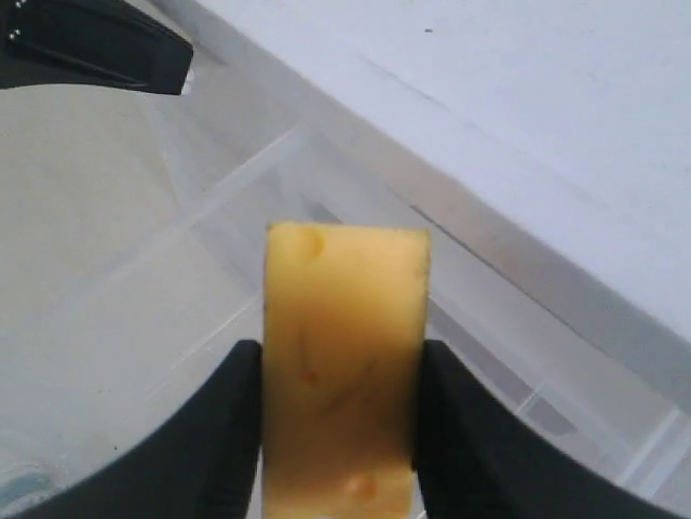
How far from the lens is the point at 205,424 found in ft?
0.270

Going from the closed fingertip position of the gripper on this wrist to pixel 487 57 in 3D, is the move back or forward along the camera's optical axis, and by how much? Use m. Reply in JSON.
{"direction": "forward", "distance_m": 0.035}

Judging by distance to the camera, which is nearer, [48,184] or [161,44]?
[161,44]

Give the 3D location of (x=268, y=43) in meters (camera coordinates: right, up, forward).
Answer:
(-0.023, 0.060, 0.168)

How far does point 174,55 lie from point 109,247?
248 mm

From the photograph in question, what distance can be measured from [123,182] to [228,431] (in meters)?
0.440

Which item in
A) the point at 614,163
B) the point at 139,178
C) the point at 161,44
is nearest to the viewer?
the point at 614,163

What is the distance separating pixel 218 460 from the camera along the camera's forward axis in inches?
3.10

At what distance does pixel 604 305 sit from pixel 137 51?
0.641 feet

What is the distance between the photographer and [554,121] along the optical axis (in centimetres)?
13.5

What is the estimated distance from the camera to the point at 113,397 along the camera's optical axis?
1.136ft

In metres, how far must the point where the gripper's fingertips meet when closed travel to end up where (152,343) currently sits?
0.285

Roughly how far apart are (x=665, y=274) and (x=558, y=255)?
0.79 inches

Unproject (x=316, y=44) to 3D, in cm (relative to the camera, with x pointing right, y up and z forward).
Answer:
(-0.8, 5.9, 16.4)

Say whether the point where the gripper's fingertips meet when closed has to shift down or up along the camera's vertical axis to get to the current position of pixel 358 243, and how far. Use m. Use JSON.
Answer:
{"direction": "up", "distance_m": 0.031}

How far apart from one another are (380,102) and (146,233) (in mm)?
340

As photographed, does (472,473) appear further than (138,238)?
No

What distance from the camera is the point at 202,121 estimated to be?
0.306 m

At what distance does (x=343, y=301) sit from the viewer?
0.102 metres

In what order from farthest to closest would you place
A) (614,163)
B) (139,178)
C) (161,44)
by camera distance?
(139,178) > (161,44) > (614,163)

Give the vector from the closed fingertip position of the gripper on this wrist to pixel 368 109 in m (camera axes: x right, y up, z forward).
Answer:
(0.008, 0.067, 0.026)

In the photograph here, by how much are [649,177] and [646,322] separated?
0.033 meters

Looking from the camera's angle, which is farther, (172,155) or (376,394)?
(172,155)

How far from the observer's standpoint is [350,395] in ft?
0.336

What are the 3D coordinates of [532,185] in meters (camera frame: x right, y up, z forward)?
(0.044, 0.012, 0.124)

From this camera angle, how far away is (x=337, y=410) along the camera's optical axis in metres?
0.102

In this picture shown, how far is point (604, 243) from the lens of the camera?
0.115 metres
